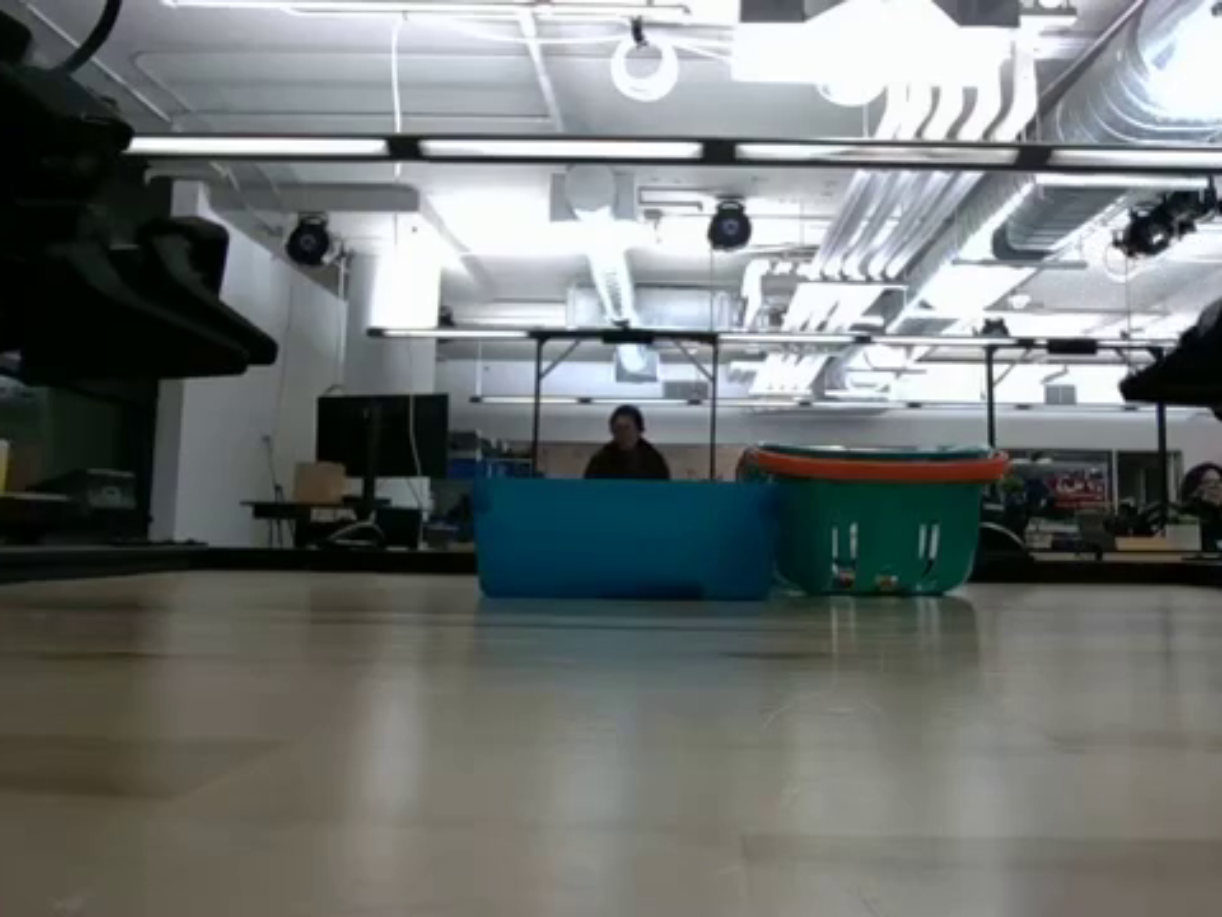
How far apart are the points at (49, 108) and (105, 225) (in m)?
0.067
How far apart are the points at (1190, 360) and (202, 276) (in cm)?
48.6
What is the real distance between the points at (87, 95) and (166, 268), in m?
0.073
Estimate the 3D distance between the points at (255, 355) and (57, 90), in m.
0.123
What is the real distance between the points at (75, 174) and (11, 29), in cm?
8.0
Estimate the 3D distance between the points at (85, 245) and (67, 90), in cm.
6.5
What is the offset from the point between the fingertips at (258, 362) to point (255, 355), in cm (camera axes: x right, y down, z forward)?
-0.6, -0.4, 0.9
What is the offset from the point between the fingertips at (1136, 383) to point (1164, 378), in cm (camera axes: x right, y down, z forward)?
0.3, -0.1, -1.7
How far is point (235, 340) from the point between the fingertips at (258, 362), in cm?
2.0
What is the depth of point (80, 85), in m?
0.348
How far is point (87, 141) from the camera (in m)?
0.343
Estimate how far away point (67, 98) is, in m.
0.331
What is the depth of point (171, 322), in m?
0.343
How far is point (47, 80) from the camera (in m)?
0.330
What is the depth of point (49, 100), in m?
0.322
